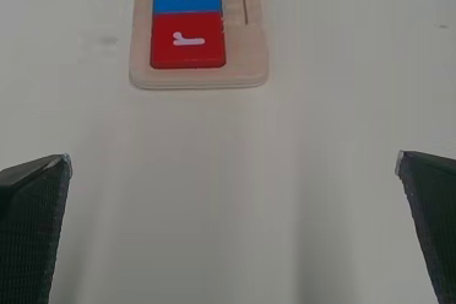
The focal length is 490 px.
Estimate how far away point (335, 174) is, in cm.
18.8
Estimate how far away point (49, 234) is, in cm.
9.0
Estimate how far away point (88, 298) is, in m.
0.163
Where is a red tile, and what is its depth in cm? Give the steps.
Position in the image: (188, 42)
Edge pixels: (152, 40), (223, 40)
Size in the image = 223 - 152 = 71 px
Real size ≈ 3.2 cm
Distance = focal length × real size / size in the image = 490 × 3.2 / 71 = 22.1 cm
